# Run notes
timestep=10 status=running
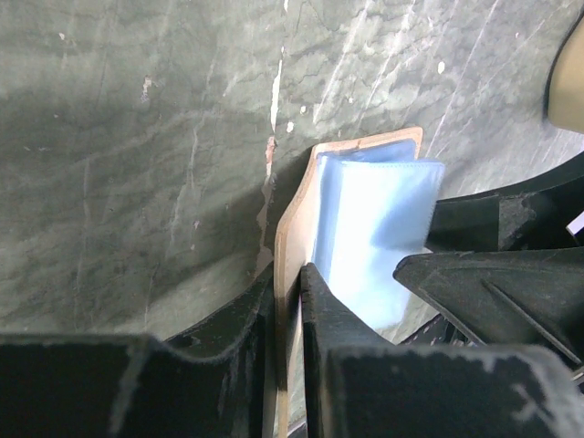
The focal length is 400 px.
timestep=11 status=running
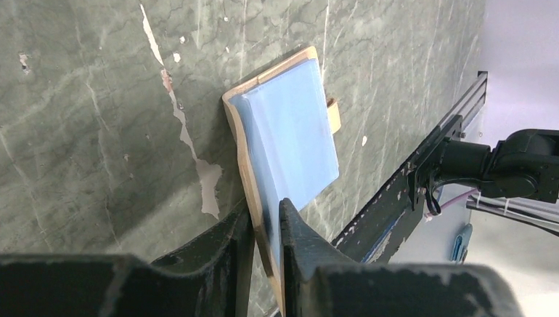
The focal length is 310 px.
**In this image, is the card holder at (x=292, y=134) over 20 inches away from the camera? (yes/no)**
No.

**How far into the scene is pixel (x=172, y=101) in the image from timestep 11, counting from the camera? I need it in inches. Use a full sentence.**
From the lens, pixel (x=172, y=101) in the image from timestep 11 is about 6.0 inches away.

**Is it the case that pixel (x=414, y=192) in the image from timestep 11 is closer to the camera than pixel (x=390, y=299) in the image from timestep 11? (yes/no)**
No.

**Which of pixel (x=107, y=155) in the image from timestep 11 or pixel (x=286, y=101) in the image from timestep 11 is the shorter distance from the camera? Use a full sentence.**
Comparing pixel (x=107, y=155) in the image from timestep 11 and pixel (x=286, y=101) in the image from timestep 11, the smaller distance from the camera belongs to pixel (x=107, y=155) in the image from timestep 11.

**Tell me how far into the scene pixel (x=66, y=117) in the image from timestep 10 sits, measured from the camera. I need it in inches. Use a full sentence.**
Relative to the camera, pixel (x=66, y=117) in the image from timestep 10 sits at a depth of 4.0 inches.

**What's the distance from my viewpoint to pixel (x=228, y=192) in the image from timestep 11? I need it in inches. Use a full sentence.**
The z-distance from the camera to pixel (x=228, y=192) in the image from timestep 11 is 7.4 inches.

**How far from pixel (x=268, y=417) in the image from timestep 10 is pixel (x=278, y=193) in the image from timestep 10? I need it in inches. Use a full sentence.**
The straight-line distance between pixel (x=278, y=193) in the image from timestep 10 and pixel (x=268, y=417) in the image from timestep 10 is 3.5 inches.

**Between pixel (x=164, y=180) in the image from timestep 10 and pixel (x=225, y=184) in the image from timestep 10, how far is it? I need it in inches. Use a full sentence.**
The straight-line distance between pixel (x=225, y=184) in the image from timestep 10 and pixel (x=164, y=180) in the image from timestep 10 is 0.9 inches.

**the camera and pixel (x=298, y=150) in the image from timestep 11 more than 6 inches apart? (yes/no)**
Yes.

